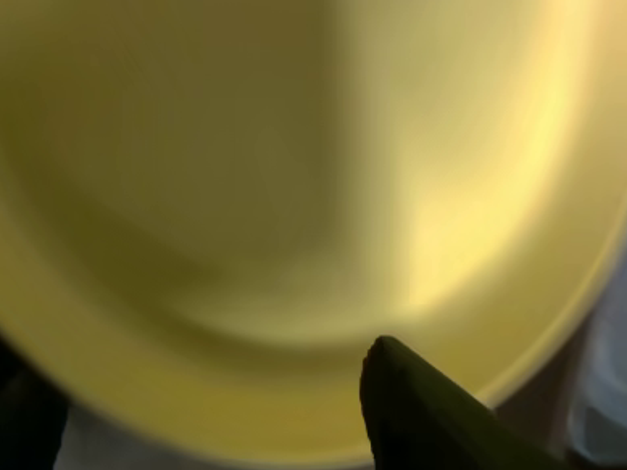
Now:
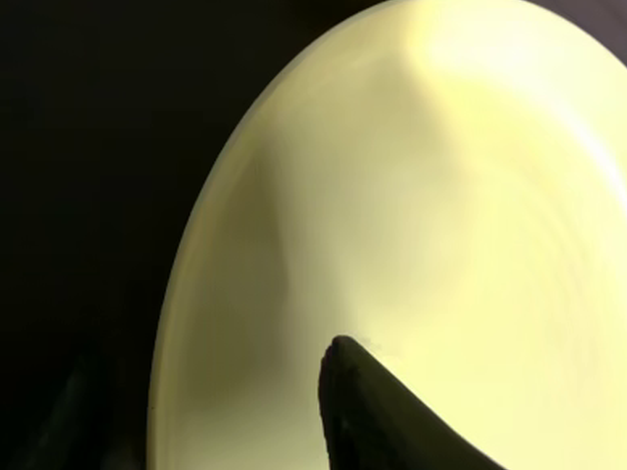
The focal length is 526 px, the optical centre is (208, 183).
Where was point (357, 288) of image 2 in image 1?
out of view
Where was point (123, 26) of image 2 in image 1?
out of view
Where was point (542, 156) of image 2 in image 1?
out of view
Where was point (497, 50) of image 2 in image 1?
out of view
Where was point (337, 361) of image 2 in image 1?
on the gripper
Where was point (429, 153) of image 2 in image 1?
out of view
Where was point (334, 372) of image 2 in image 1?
on the gripper
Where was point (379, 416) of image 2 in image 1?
on the gripper
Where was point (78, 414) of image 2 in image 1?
on the gripper
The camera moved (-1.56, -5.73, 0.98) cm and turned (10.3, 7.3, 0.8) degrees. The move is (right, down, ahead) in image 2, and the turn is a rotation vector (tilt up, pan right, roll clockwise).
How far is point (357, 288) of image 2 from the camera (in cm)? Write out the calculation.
In image 1: out of view, so can't triangulate
Depth ≈ 12.3 cm
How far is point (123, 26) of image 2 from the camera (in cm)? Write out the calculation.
In image 1: out of view, so can't triangulate
Depth ≈ 10.8 cm
